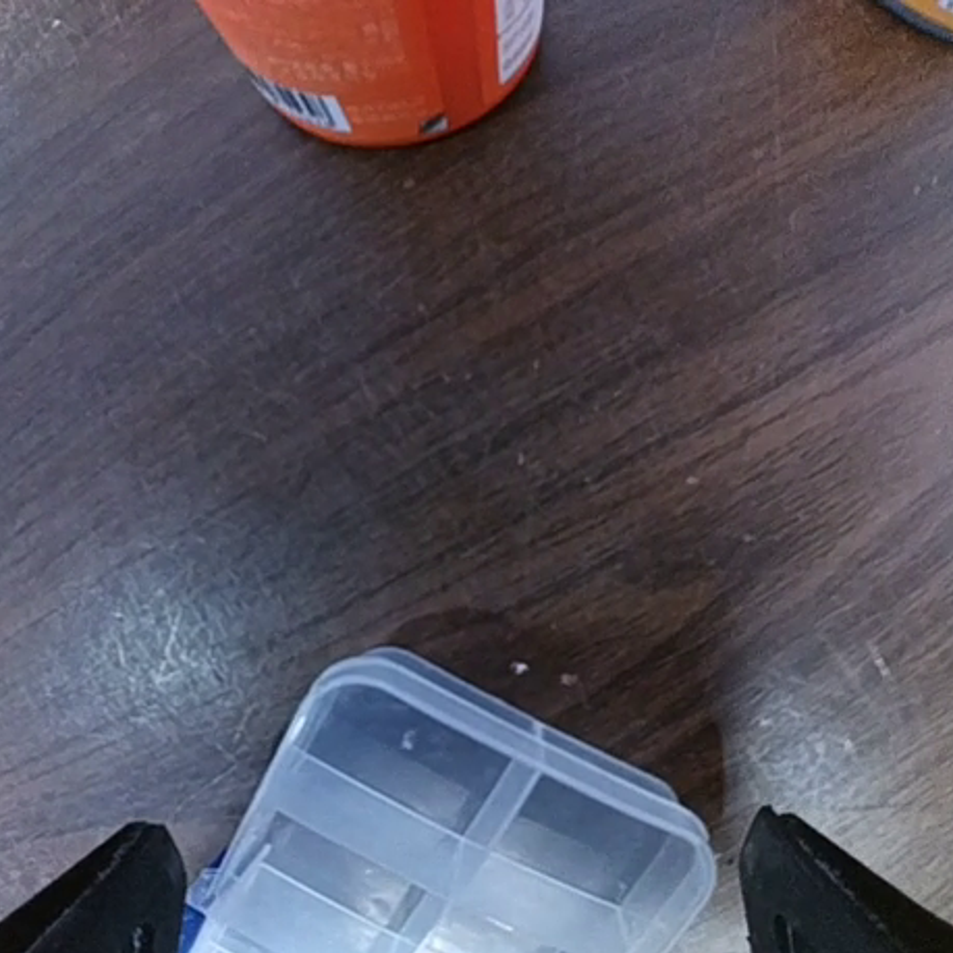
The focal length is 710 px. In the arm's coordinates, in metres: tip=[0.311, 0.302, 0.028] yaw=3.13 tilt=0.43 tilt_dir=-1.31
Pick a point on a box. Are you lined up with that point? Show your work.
Box: pixel (461, 833)
Where the gripper would land: (474, 820)
Gap right in the image ≈ -0.003 m
Gap up in the image ≈ -0.003 m
Image right, in the arm's axes = (cos(yaw), sin(yaw)) = (cos(3.13), sin(3.13)) = (-1.000, 0.012)
Image up, in the arm's axes = (-sin(yaw), cos(yaw)) = (-0.012, -1.000)
Move = gap right * image right + gap up * image up = -0.003 * (-1.000, 0.012) + (-0.003) * (-0.012, -1.000) = (0.003, 0.003) m
Target = tip + move = (0.311, 0.302) + (0.003, 0.003) = (0.314, 0.305) m
Length of the move = sqrt(0.003^2 + 0.003^2) = 0.004 m
Lined up (within 0.02 m)? 0.004 < 0.02, so yes
